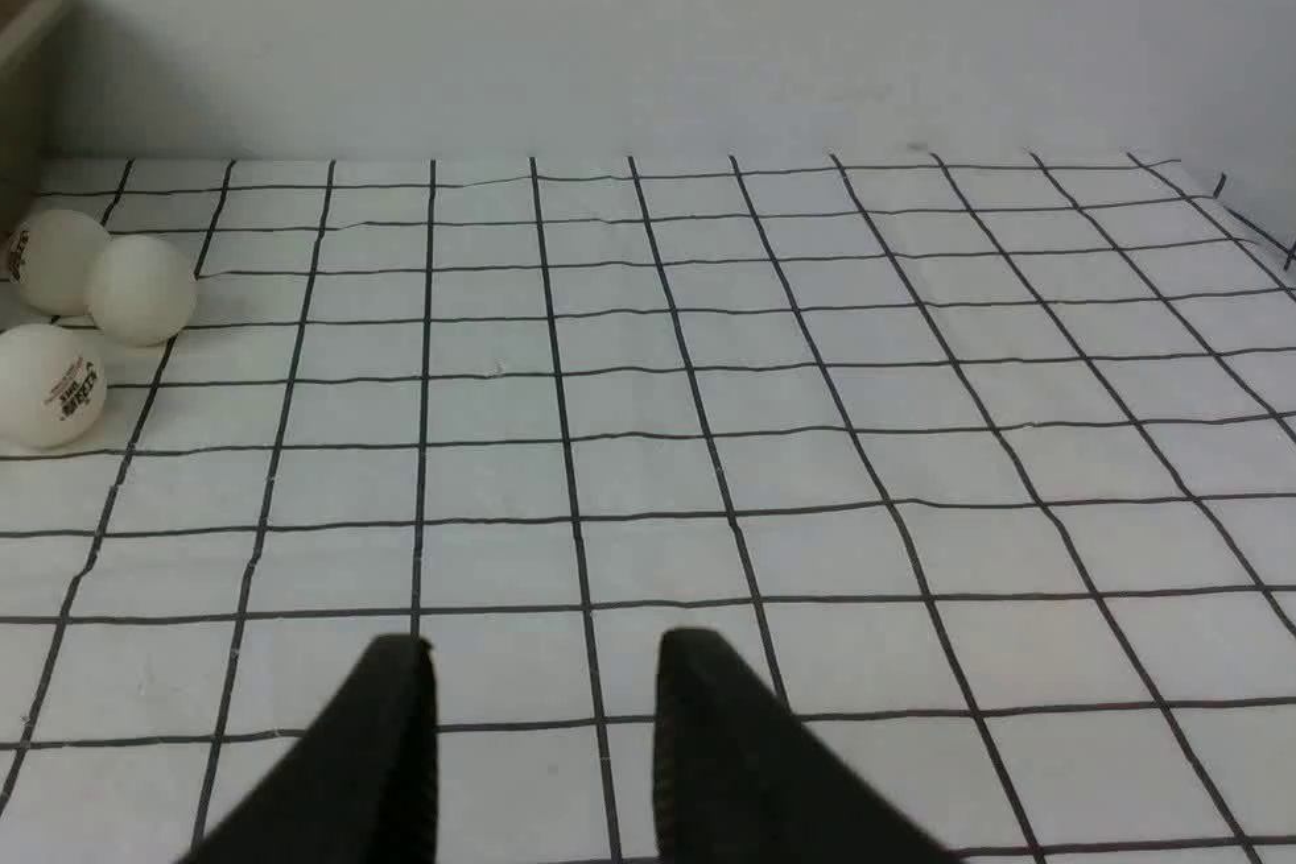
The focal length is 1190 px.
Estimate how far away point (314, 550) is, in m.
0.355
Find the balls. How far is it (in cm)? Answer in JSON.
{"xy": [40, 384], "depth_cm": 37.7}
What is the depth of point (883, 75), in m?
0.561
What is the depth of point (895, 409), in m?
0.413
